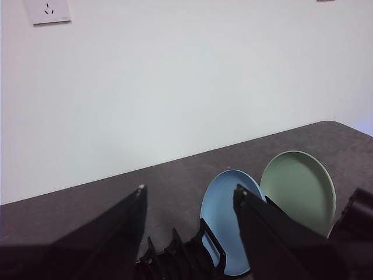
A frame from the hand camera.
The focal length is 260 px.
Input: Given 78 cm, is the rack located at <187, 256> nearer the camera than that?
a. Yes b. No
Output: a
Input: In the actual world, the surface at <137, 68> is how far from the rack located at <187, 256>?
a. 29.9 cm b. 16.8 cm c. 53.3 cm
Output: c
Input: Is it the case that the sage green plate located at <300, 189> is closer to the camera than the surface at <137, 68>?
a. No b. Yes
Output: b
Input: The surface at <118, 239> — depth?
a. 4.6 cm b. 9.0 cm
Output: b
